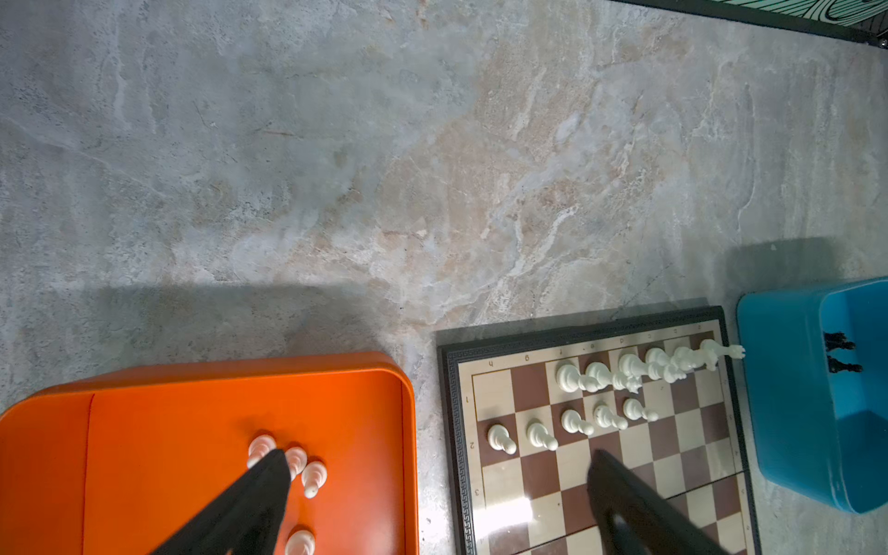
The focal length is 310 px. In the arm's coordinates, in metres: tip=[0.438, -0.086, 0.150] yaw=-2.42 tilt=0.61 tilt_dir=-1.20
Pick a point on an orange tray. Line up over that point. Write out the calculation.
Orange tray: pixel (125, 447)
Going straight down, the gripper lands at: (389, 381)
Error right in the picture ≈ -0.157 m
Error up in the picture ≈ -0.028 m
Picture right, in the arm's axes = (cos(yaw), sin(yaw)) = (cos(-2.42), sin(-2.42)) = (-0.751, -0.661)
Picture up, in the arm's axes = (-sin(yaw), cos(yaw)) = (0.661, -0.751)
Move = error right · picture right + error up · picture up = -0.157 · (-0.751, -0.661) + (-0.028) · (0.661, -0.751) = (0.099, 0.125) m
Goal = tip + move = (0.438, -0.086) + (0.099, 0.125) = (0.537, 0.039) m
Distance to move = √(0.099² + 0.125²) = 0.159 m
Lined up before the move (within 0.02 m)? 0.159 ≥ 0.02, so no
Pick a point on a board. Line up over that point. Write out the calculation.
Board: pixel (522, 509)
Going straight down, the gripper lands at: (389, 381)
Error right in the picture ≈ 0.099 m
Error up in the picture ≈ -0.090 m
Picture right, in the arm's axes = (cos(yaw), sin(yaw)) = (cos(-2.42), sin(-2.42)) = (-0.751, -0.661)
Picture up, in the arm's axes = (-sin(yaw), cos(yaw)) = (0.661, -0.751)
Move = error right · picture right + error up · picture up = 0.099 · (-0.751, -0.661) + (-0.090) · (0.661, -0.751) = (-0.134, 0.002) m
Goal = tip + move = (0.438, -0.086) + (-0.134, 0.002) = (0.304, -0.084) m
Distance to move = √((-0.134)² + 0.002²) = 0.134 m
Lined up before the move (within 0.02 m)? 0.134 ≥ 0.02, so no
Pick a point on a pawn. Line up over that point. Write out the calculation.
Pawn: pixel (633, 411)
Going straight down, the gripper lands at: (389, 381)
Error right in the picture ≈ 0.199 m
Error up in the picture ≈ -0.028 m
Picture right, in the arm's axes = (cos(yaw), sin(yaw)) = (cos(-2.42), sin(-2.42)) = (-0.751, -0.661)
Picture up, in the arm's axes = (-sin(yaw), cos(yaw)) = (0.661, -0.751)
Move = error right · picture right + error up · picture up = 0.199 · (-0.751, -0.661) + (-0.028) · (0.661, -0.751) = (-0.168, -0.111) m
Goal = tip + move = (0.438, -0.086) + (-0.168, -0.111) = (0.270, -0.197) m
Distance to move = √((-0.168)² + (-0.111)²) = 0.201 m
Lined up before the move (within 0.02 m)? 0.201 ≥ 0.02, so no
